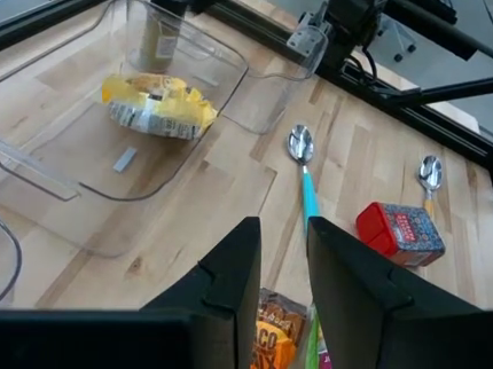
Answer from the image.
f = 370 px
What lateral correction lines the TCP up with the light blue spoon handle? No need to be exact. 6cm to the right.
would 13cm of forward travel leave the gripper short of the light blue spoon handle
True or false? True.
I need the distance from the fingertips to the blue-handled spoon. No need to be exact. Approximately 41cm.
